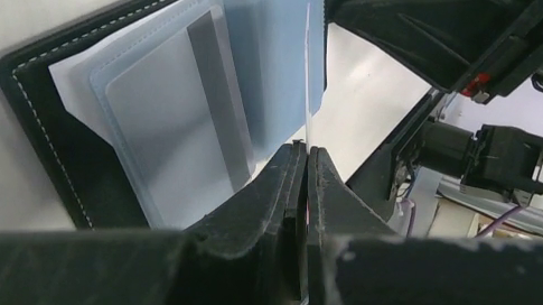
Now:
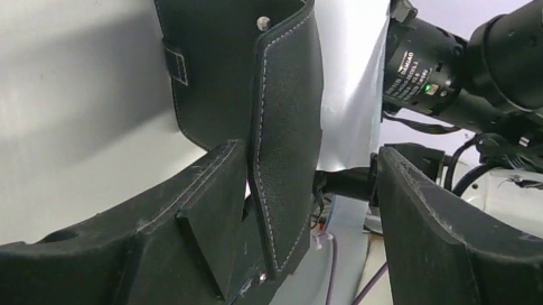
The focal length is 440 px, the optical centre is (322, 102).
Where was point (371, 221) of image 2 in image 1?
[445, 187]
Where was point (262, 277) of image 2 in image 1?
hidden
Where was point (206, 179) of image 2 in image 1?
on the gripper
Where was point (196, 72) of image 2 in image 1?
moved
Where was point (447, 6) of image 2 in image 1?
out of view
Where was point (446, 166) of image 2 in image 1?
out of view
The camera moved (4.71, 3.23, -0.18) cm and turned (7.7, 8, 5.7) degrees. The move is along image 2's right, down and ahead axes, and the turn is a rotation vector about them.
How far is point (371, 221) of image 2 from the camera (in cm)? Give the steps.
Match in image 1: (445, 187)
Lens distortion: small
Corrected for the turn = (445, 187) rotated by (-7.7, -8, -5.7) degrees = (395, 237)
Disparity in x = 395 − 371 = 24 px
Pixels from centre = 395 − 322 = 73 px
Depth = (focal length × move right − pixels from centre × move ahead) / disparity = (440 × 4.71 − 73 × (-0.18)) / 24 = (2072.4 − (-13.14)) / 24 = 2085.54 / 24 = 86.9 cm
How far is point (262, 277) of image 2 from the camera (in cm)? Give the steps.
Match in image 1: hidden, so can't triangulate
Depth ≈ 42.0 cm
